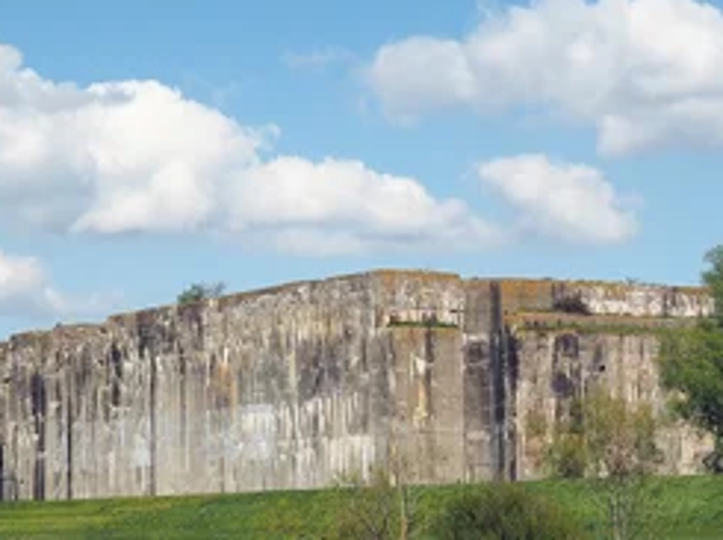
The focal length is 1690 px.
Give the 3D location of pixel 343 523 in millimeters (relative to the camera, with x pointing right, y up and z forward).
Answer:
(-480, -7087, 46934)

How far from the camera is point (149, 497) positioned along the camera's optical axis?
3098 inches

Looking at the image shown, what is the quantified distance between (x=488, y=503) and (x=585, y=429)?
27765 millimetres

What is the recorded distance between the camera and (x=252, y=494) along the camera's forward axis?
7005 cm

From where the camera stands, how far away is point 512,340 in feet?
233

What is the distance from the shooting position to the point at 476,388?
7087 centimetres

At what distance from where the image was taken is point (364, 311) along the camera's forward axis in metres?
70.8

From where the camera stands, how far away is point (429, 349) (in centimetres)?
7017

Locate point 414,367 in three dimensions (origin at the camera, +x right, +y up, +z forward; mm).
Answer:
(2173, -4013, 69678)

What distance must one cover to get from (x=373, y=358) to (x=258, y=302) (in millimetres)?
8469

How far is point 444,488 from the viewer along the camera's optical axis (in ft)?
195

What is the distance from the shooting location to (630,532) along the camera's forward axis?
125 ft

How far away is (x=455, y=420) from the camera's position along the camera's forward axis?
7043 centimetres

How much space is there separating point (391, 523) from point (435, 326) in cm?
2449

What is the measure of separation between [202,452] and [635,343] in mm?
20596

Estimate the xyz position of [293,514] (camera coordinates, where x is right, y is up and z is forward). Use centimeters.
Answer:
(-222, -807, 5533)

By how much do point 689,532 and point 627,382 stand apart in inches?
758

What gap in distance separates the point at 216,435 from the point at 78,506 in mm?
7463
